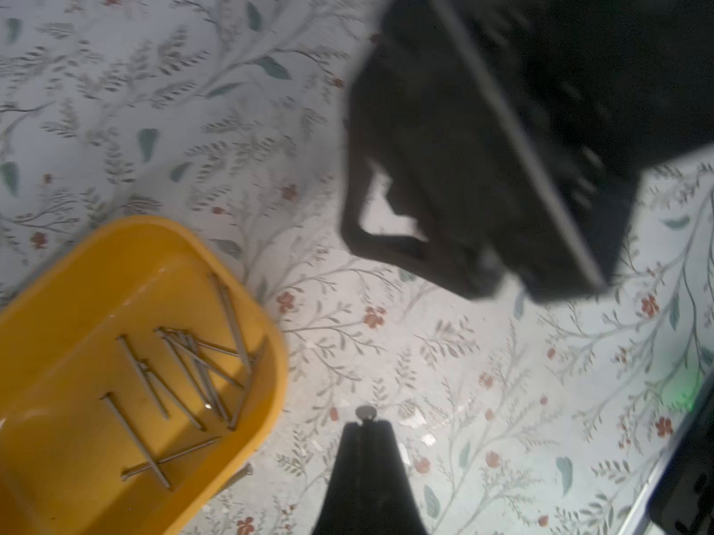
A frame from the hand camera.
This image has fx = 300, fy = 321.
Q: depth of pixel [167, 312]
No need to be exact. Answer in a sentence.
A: It's 25 centimetres away.
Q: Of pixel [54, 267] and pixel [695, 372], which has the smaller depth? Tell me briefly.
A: Pixel [54, 267], I think.
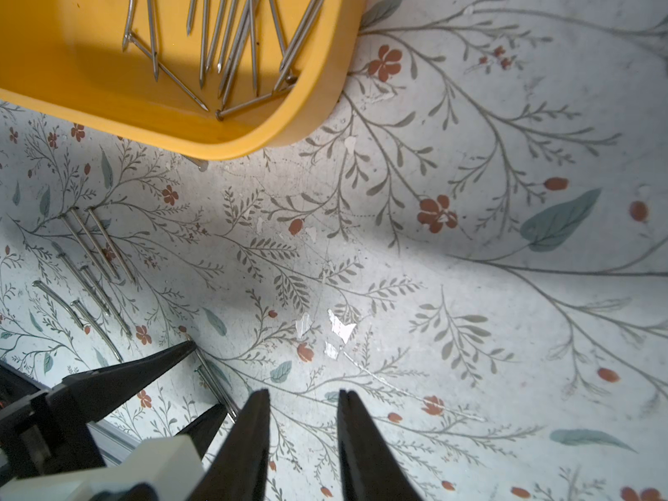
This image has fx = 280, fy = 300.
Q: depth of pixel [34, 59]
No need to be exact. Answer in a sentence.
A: It's 17 centimetres away.
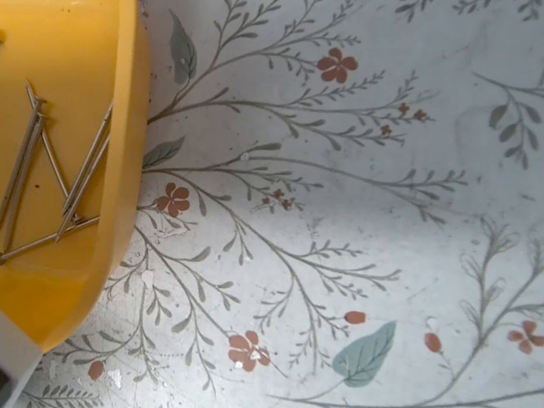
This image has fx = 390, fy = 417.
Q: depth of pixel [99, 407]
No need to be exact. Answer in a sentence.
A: It's 19 centimetres away.
